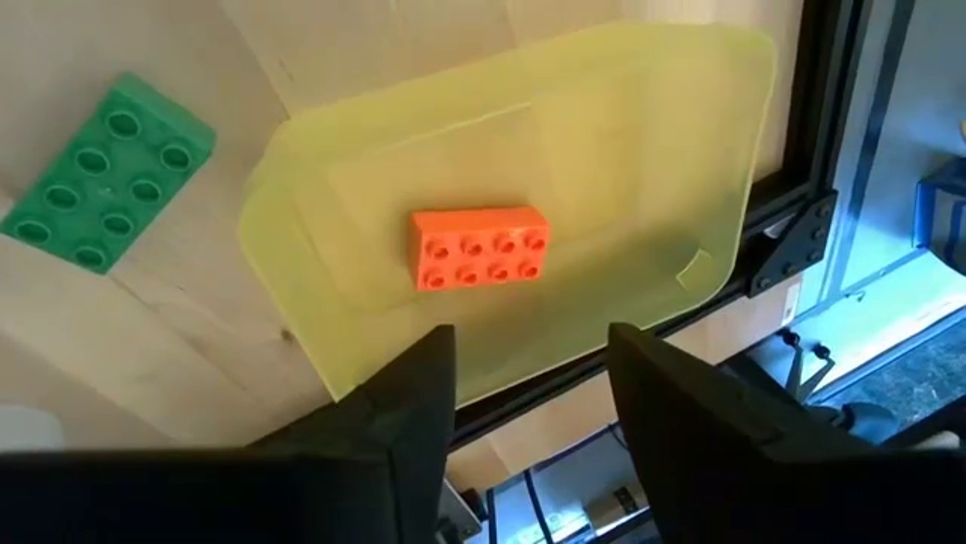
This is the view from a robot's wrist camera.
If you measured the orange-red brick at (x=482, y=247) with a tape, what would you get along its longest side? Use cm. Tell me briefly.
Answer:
It measures roughly 6.3 centimetres.
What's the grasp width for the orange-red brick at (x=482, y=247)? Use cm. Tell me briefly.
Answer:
I'd estimate 3.6 centimetres.
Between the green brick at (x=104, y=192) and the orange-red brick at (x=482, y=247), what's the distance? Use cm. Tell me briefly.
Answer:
Around 14.0 centimetres, point to point.
